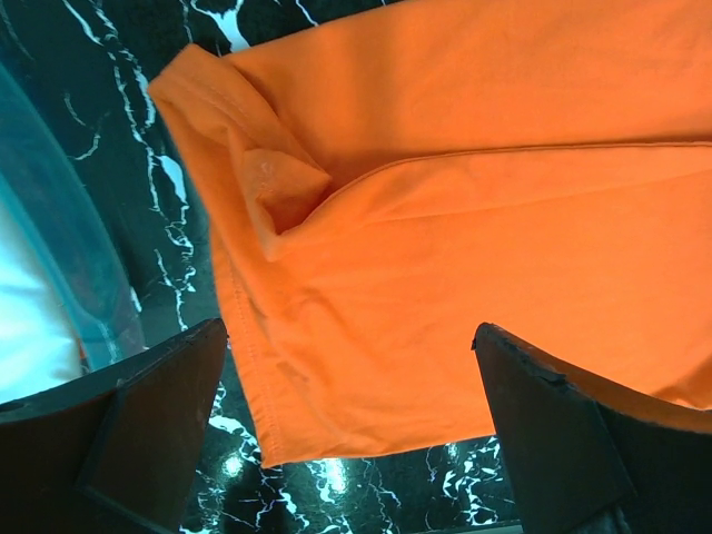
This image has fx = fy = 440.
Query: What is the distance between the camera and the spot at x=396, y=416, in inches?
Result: 12.9 inches
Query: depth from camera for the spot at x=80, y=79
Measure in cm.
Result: 21.2 centimeters
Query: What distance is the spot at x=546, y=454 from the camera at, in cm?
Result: 9.5 centimeters
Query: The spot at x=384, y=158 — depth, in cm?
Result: 23.4 centimeters
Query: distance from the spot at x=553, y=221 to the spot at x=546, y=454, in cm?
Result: 19.3 centimeters
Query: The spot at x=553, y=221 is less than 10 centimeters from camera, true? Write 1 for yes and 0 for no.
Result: 0
